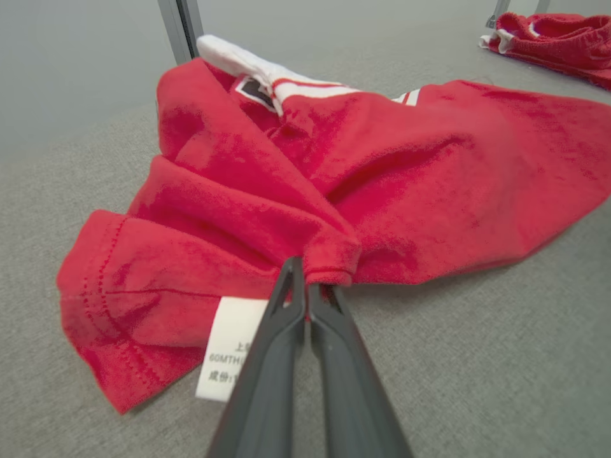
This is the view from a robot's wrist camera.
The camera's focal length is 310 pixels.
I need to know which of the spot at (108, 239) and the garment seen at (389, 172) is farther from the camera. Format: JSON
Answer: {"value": "garment seen at (389, 172)"}
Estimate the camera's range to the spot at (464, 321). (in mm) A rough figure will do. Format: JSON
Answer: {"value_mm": 147}
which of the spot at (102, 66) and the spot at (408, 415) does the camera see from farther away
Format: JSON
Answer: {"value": "spot at (102, 66)"}
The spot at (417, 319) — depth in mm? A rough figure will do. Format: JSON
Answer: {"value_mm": 147}
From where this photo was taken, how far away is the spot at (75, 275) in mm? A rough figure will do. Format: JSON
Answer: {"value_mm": 111}
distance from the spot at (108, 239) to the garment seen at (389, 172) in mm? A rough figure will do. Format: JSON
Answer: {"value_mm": 117}
